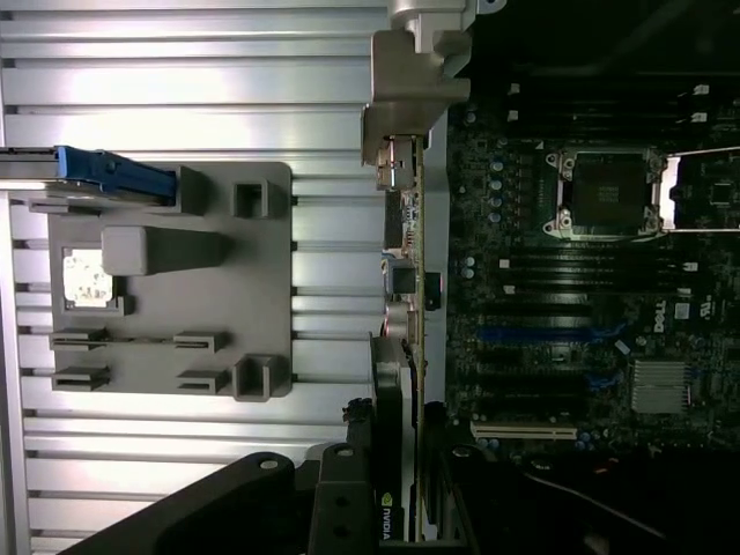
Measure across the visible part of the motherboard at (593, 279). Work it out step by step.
Real size ~ 30.5 cm
Edge pixels: (593, 80), (593, 449)
Apparent size = 449 - 80 = 369 px
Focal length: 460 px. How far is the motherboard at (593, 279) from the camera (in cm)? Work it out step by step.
Distance = focal length * real size / apparent size = 460 * 30.5 / 369 = 38.0 cm
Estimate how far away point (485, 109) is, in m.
0.36
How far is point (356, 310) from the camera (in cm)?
40.4
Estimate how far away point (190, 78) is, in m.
0.39
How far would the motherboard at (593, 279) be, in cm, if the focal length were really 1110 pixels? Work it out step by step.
Distance = focal length * real size / apparent size = 1110 * 30.5 / 369 = 91.7 cm
